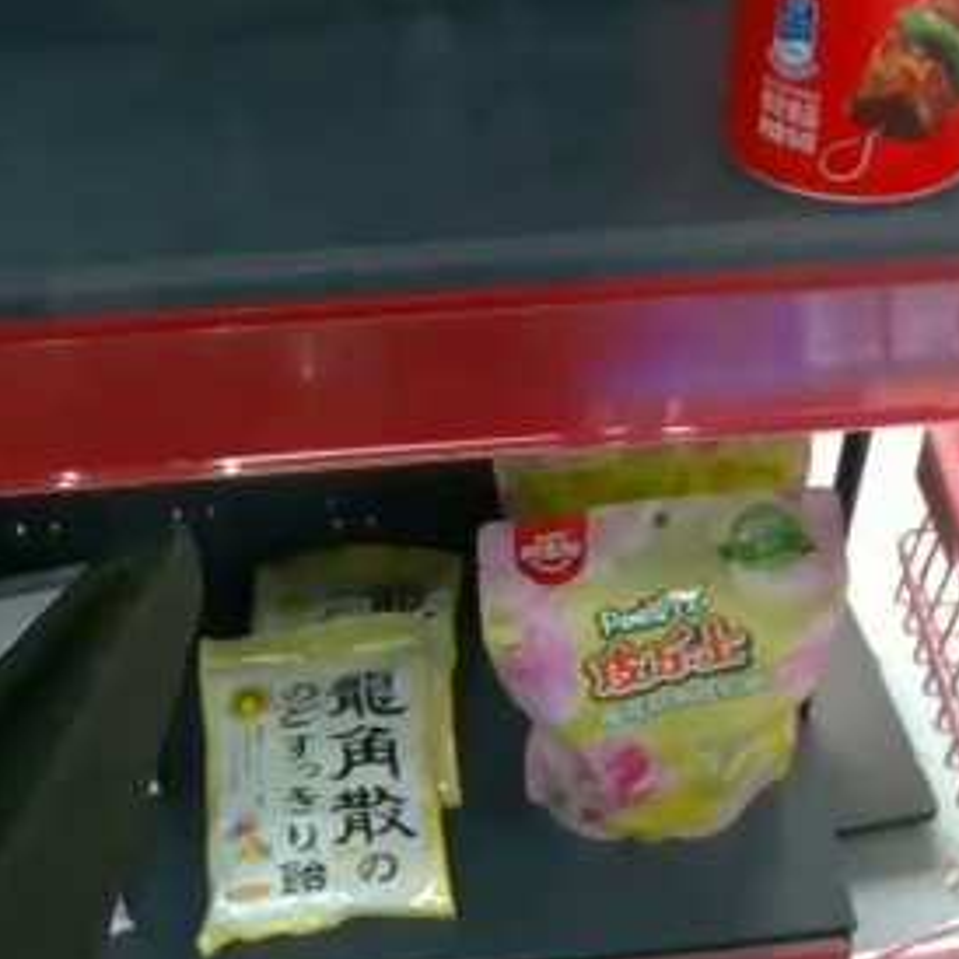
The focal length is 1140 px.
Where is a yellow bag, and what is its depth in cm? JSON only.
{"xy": [334, 792], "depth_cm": 65.0}
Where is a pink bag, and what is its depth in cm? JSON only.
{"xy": [663, 670], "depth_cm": 55.9}
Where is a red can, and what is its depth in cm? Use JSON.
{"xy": [866, 71], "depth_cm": 26.7}
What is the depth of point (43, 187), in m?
0.29
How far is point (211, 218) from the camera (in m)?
0.28
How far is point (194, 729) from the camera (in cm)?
70.3
